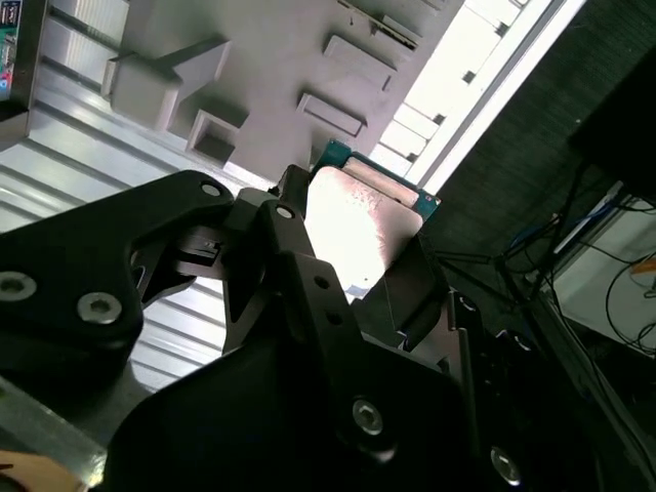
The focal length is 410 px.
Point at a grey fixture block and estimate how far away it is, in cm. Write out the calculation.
Pixel: (340, 50)
Edge pixels: (327, 44), (389, 80)
Apparent size = sqrt((389 - 327)**2 + (80 - 44)**2) = 72 px
Actual size ~ 5.4 cm
Distance = focal length * actual size / apparent size = 410 * 5.4 / 72 = 30.8 cm
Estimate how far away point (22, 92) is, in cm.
32.3
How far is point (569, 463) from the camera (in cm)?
8.2
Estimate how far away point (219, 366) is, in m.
0.070
